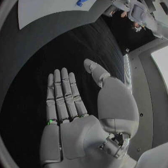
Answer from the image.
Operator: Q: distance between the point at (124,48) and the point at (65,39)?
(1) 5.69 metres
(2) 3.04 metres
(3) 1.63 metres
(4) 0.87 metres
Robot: (2) 3.04 metres
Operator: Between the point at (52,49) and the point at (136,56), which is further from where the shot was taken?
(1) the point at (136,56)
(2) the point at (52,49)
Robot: (1) the point at (136,56)
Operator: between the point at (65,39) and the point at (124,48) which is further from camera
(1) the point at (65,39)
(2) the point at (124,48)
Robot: (2) the point at (124,48)
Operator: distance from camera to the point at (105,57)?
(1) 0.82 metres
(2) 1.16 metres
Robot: (2) 1.16 metres
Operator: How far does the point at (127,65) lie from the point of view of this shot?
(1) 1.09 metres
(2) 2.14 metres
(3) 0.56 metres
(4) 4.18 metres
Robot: (2) 2.14 metres
